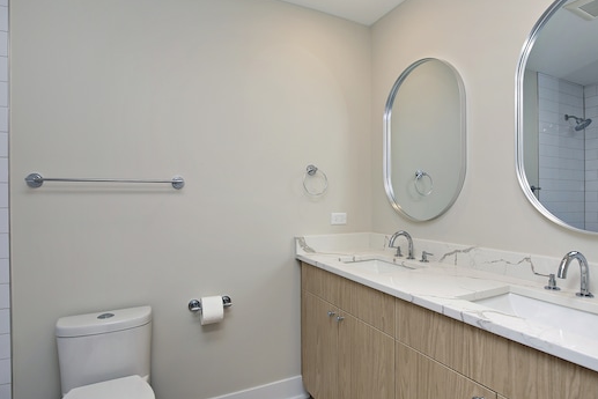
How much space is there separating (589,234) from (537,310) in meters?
0.34

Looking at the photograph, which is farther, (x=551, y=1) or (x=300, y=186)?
(x=300, y=186)

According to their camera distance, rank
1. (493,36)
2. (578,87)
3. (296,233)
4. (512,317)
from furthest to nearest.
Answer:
(296,233), (493,36), (578,87), (512,317)

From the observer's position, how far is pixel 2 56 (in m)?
1.54

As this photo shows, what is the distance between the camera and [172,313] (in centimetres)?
181

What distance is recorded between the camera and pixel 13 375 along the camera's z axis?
61.0 inches

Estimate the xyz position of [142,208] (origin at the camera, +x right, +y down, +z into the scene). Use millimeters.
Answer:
(-812, 49, 1769)

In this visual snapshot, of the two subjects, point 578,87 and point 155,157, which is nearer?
point 578,87

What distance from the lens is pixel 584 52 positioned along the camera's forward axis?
1260 millimetres

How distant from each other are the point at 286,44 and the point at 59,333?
193cm

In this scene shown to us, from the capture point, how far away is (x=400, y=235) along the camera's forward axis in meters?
2.02

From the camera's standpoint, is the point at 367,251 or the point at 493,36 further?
the point at 367,251

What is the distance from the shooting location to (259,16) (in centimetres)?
203

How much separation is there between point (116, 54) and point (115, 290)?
1.19m

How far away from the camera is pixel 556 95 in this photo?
1.33 m

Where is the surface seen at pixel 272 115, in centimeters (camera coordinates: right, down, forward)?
(-16, -51, 205)

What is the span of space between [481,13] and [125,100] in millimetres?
1801

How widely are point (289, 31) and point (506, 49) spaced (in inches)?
48.4

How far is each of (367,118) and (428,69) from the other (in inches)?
22.0

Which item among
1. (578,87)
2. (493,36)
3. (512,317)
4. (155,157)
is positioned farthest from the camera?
(155,157)

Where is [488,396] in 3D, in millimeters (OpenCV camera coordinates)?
(547, 566, 939)

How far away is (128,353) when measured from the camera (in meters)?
1.56

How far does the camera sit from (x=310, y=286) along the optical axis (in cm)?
199
